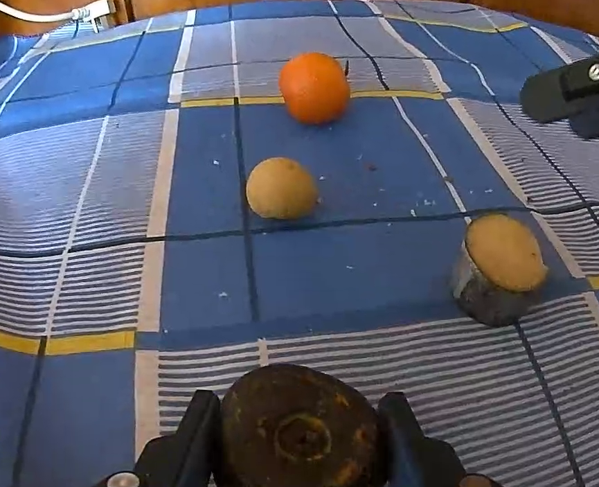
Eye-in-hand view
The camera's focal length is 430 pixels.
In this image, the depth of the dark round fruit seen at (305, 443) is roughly 0.089m.
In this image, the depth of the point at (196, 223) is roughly 0.172m.
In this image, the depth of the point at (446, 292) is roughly 0.150m.
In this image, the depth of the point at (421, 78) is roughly 0.268m.
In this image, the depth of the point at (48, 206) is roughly 0.179m.
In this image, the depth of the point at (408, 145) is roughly 0.215m.
